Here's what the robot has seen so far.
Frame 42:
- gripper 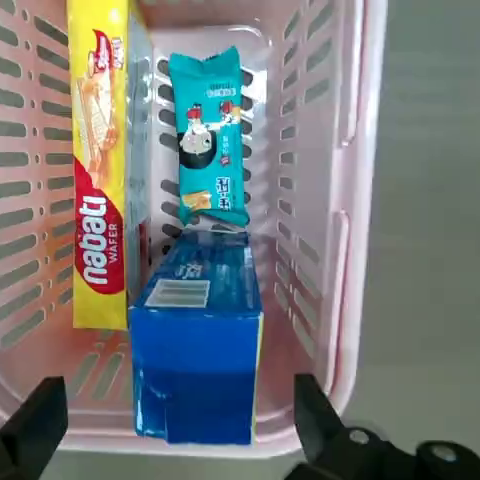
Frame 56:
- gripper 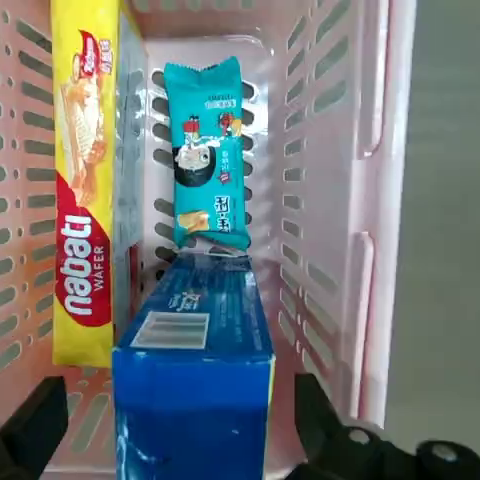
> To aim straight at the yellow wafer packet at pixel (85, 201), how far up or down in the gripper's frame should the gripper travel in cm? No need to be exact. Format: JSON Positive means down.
{"down_cm": -7}
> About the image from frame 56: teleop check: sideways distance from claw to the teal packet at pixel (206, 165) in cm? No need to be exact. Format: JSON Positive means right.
{"right_cm": 1}
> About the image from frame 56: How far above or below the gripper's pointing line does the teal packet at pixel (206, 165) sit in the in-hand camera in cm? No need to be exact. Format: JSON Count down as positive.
{"down_cm": -9}
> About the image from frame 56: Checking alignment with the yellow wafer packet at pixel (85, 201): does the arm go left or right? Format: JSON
{"estimate": "left"}
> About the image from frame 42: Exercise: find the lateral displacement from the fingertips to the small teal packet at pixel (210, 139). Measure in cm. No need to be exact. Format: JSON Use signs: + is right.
{"right_cm": 1}
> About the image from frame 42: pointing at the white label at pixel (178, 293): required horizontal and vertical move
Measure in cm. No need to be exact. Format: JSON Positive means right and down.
{"right_cm": 0, "down_cm": -3}
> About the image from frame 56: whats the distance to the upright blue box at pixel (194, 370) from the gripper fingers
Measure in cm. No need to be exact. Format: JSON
{"estimate_cm": 3}
